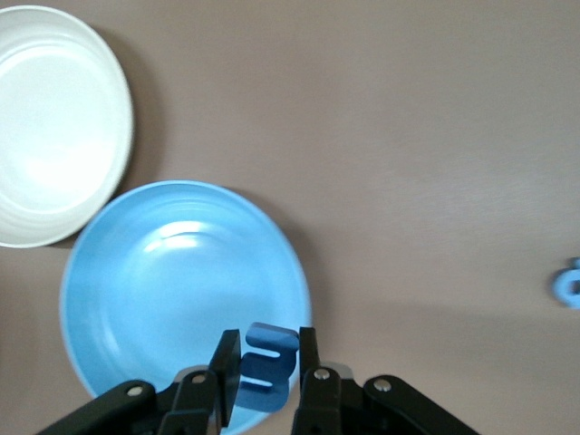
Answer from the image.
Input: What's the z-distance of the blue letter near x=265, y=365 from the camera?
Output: 14.4 centimeters
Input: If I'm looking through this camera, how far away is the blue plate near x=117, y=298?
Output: 29.3 centimeters
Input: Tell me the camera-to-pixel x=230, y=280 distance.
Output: 27.9 centimeters
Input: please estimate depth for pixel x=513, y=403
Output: 25.3 centimeters
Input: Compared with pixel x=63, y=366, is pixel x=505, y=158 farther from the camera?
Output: no
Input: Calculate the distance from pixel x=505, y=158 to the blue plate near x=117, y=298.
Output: 32.5 centimeters
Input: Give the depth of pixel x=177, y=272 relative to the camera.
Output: 28.7 centimeters
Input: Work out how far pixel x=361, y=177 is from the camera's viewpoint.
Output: 26.9 centimeters
